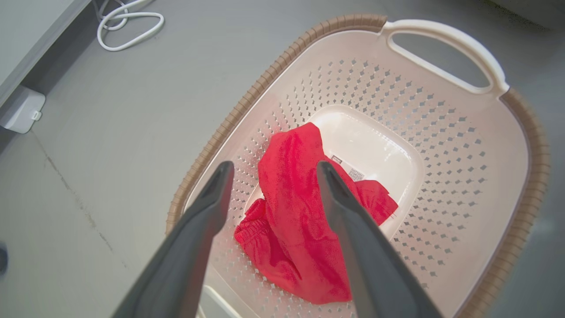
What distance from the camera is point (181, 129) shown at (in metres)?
0.378

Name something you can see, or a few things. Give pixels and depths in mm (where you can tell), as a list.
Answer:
- basket floor (375, 145): 317 mm
- red clothing (291, 212): 235 mm
- small label (348, 168)

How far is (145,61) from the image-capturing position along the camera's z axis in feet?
1.378

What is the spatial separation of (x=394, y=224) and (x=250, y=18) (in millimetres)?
431

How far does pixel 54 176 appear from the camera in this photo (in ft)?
1.291

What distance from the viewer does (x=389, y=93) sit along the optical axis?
25.9 centimetres

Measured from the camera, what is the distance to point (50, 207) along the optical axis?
1.253 ft

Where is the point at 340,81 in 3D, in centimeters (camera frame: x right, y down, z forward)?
(7.2, -8.9, 26.9)

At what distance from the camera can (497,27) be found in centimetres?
33.5

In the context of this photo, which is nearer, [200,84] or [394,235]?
[394,235]

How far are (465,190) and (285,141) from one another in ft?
0.639

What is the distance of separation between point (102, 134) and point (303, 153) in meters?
0.395

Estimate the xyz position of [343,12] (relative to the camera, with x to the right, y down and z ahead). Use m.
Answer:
(0.108, -0.251, 0.381)

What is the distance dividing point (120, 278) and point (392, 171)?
0.462 metres

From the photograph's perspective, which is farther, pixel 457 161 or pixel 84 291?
pixel 84 291

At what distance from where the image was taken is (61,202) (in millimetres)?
381

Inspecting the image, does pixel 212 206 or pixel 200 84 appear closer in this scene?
pixel 212 206

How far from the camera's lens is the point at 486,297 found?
0.449 ft
